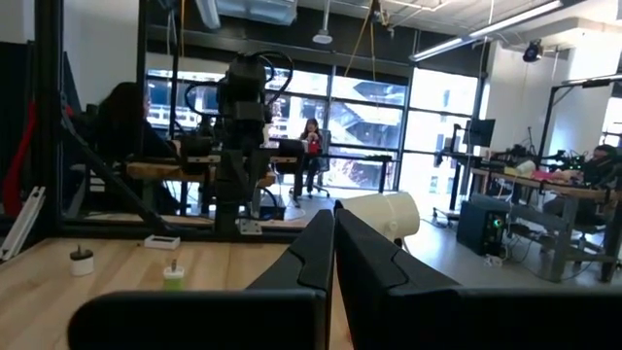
The range from the camera to pixel 467,109 is 4.72 m.
Seen from the camera, pixel 59,173 lies at a depth of 0.65 m.
Measured in 3D, the distance from pixel 561,49 to pixel 328,279 is 5.34 m.
